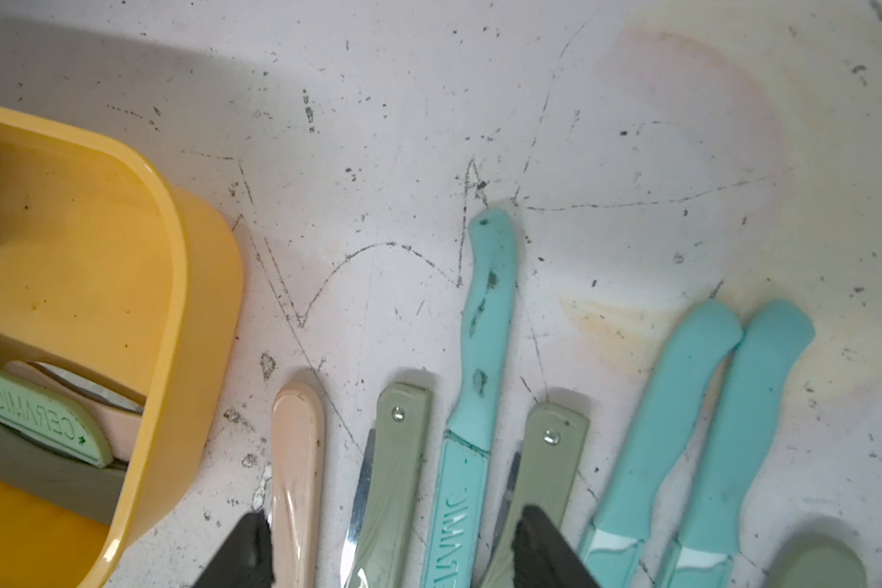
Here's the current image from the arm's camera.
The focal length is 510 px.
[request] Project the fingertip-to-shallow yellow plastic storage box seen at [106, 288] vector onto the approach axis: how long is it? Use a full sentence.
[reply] The approach-axis offset between the TCP and the shallow yellow plastic storage box is 15.0 cm.
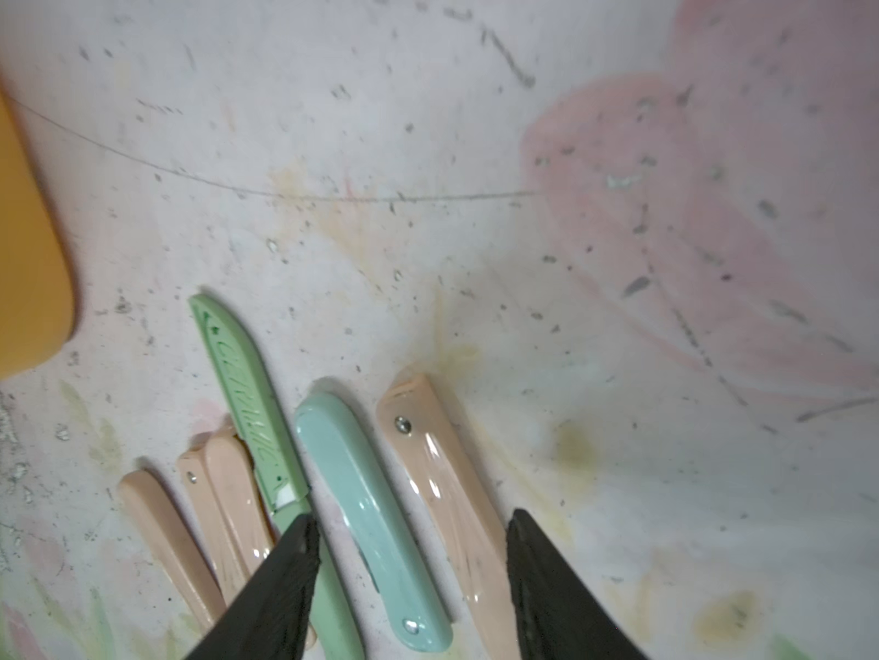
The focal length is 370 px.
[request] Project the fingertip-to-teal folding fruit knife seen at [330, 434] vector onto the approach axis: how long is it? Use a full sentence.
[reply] The approach-axis offset between the TCP and the teal folding fruit knife seen at [330, 434] is 3.5 cm.
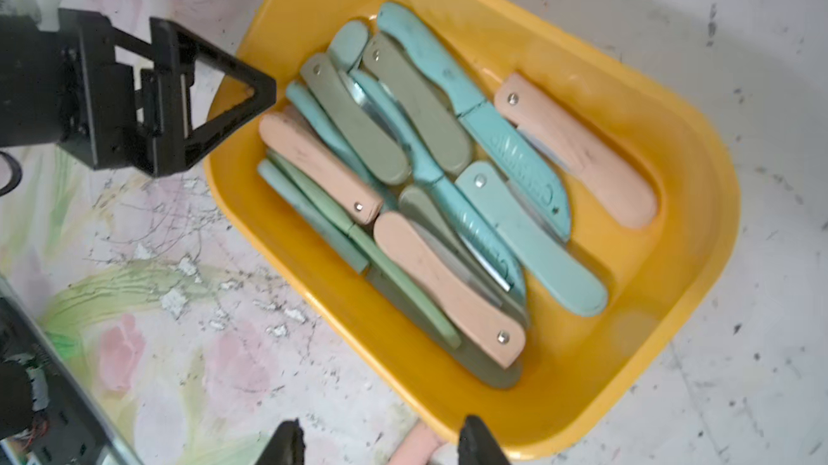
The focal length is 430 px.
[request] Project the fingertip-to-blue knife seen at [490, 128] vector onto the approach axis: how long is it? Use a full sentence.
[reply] The approach-axis offset between the TCP and the blue knife seen at [490, 128] is 16.9 cm.
